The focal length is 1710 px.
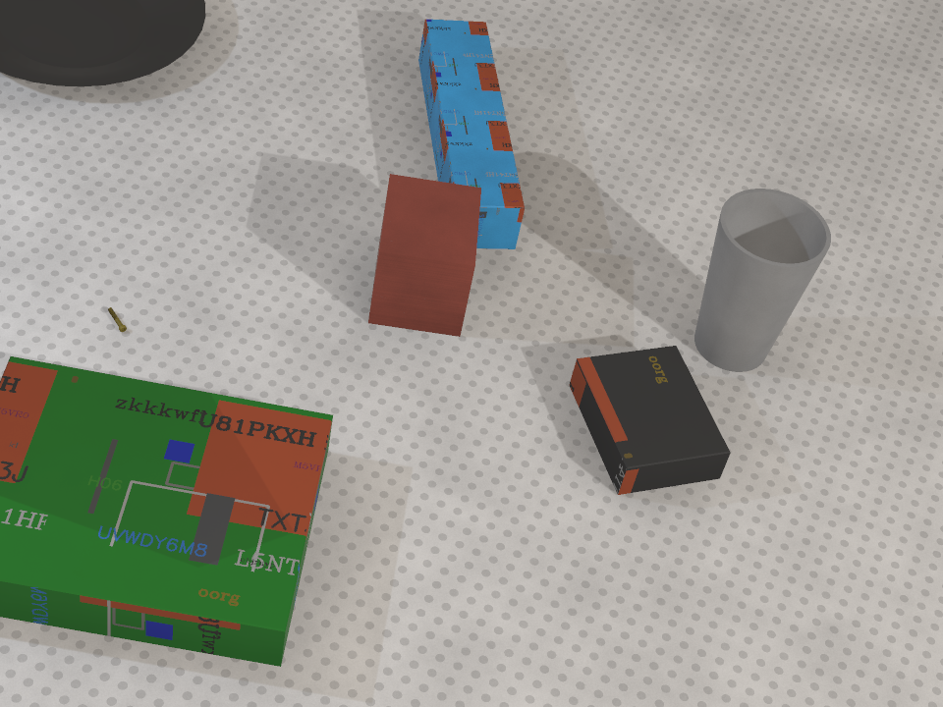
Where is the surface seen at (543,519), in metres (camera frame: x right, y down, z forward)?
(0.043, 0.099, 1.014)

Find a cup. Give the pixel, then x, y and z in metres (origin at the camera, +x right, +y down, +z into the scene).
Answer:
(753,283), at (0.174, -0.043, 1.052)

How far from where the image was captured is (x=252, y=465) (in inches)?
37.92

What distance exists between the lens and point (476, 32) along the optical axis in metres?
1.262

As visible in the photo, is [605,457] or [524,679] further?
[605,457]

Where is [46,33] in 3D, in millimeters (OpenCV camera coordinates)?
(-310, -233, 1243)

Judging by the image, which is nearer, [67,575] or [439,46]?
[67,575]

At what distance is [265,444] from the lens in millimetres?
975

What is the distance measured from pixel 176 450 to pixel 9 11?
457 millimetres

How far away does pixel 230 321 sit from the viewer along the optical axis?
1.084m

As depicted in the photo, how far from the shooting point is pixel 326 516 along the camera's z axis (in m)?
0.992

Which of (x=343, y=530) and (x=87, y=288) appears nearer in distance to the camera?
(x=343, y=530)

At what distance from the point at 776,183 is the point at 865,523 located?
0.312 metres

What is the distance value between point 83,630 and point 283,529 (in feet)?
0.389

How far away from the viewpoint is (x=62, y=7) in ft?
4.154

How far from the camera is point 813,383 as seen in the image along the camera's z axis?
112.5 cm

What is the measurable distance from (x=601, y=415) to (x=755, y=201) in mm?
174

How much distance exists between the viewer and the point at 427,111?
49.17 inches
